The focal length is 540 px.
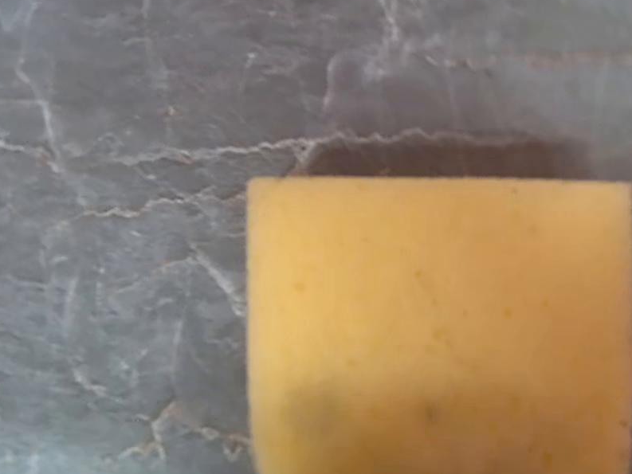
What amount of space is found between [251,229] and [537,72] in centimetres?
7.3

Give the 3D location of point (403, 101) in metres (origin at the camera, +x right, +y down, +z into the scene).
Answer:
(0.020, -0.029, 0.119)

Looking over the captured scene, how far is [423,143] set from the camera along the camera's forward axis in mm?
117

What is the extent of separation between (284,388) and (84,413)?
0.041 meters

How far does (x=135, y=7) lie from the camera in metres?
0.121

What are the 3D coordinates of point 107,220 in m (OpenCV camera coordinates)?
(-0.042, -0.003, 0.115)

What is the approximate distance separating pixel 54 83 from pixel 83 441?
0.069 m

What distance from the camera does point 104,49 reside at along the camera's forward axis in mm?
120

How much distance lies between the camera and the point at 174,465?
0.354 feet

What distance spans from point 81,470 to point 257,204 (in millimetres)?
58

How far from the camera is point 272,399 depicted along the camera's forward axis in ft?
0.330

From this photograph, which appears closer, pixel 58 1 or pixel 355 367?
pixel 355 367

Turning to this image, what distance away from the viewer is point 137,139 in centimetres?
11.7

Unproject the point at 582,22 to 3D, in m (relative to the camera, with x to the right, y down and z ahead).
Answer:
(0.064, -0.048, 0.122)

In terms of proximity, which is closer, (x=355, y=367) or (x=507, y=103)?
(x=355, y=367)

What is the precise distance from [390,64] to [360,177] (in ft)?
0.085

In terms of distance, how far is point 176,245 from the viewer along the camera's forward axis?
4.49 inches

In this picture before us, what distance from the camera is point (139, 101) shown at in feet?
0.388

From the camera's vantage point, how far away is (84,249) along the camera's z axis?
0.114 meters
